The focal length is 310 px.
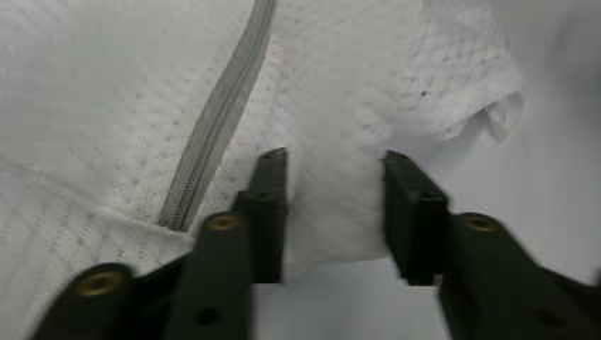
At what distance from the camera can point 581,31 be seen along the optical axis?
22.1 cm

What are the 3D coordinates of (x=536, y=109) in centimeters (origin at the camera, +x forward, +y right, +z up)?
(19.0, 14.7, 3.8)

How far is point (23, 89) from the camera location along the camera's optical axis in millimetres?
130

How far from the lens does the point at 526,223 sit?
0.163 metres

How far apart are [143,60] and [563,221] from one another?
0.235 m

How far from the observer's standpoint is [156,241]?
0.103 metres

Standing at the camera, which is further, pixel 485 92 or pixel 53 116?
pixel 485 92

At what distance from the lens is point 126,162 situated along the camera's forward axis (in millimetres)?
129

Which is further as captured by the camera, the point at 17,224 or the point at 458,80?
the point at 458,80

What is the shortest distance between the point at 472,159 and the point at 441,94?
1.73 inches

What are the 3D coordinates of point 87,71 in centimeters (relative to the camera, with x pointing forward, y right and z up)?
(13.8, -9.7, 4.5)

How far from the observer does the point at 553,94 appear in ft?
0.648

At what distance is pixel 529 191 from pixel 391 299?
0.104m

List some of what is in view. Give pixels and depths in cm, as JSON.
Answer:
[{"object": "grey zipper", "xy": [224, 109], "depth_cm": 13.9}]

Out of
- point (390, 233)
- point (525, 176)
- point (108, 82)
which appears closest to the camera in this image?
point (390, 233)

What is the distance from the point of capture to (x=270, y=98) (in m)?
0.149

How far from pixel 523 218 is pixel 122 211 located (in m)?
0.193

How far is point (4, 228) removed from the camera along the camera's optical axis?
0.114 metres
